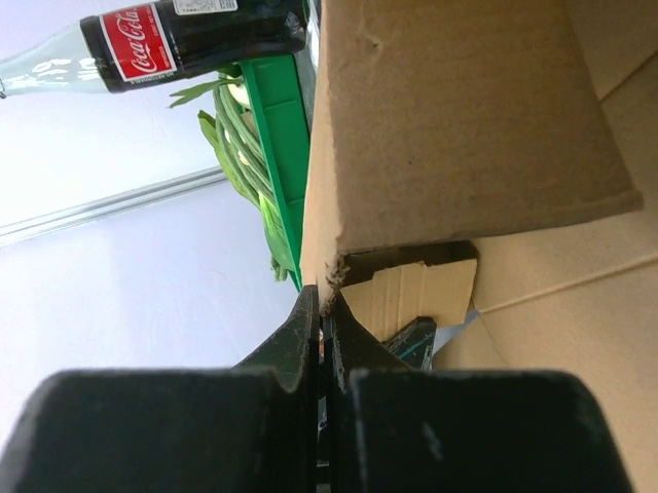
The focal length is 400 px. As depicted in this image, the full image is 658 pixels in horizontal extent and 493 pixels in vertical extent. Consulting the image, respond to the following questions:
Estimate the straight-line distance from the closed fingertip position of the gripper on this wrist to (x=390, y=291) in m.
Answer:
0.073

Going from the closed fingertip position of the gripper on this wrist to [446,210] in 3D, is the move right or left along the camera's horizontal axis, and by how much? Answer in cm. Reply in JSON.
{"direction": "right", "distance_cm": 2.6}

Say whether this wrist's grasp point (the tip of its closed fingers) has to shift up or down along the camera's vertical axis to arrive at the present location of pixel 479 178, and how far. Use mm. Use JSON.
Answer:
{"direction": "up", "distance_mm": 32}

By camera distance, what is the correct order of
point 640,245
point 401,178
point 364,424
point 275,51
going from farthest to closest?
point 275,51 > point 640,245 > point 401,178 > point 364,424

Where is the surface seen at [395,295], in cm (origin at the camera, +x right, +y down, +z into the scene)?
(3.6, 2.6, 21.6)

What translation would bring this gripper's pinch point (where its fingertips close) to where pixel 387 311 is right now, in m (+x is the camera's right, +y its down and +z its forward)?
(0.035, 0.017, 0.072)

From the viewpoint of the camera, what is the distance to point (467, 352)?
261mm

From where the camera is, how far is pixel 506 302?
0.205 m

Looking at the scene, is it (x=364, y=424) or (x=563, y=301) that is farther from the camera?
(x=563, y=301)

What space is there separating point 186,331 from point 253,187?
0.387m

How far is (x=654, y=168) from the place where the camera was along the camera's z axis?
0.375ft

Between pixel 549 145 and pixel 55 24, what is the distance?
2.111ft

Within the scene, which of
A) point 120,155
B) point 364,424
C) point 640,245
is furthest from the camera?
point 120,155

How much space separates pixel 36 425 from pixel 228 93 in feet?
1.574

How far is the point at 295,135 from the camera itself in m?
0.487

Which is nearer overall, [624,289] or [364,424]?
[364,424]

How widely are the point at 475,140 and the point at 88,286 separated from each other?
91.7cm

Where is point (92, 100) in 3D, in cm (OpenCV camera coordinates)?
(-37.8, -23.6, 63.9)

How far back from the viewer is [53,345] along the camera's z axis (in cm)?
78.3

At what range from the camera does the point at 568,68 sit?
0.084 meters

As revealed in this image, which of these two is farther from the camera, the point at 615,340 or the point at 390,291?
the point at 390,291

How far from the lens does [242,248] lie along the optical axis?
0.881 metres

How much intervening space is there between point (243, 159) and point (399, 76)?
445 millimetres

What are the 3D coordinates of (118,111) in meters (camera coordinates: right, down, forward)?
(-0.355, -0.231, 0.679)

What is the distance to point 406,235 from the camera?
0.078 meters

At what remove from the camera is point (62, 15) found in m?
0.507

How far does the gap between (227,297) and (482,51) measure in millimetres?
809
